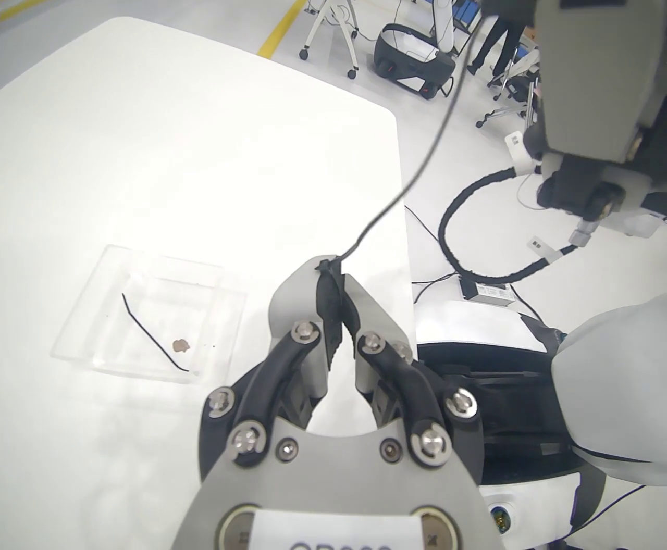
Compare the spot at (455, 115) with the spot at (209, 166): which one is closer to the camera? The spot at (209, 166).
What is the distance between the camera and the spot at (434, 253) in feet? 4.4 feet.
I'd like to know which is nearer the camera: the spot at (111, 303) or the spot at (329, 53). The spot at (111, 303).
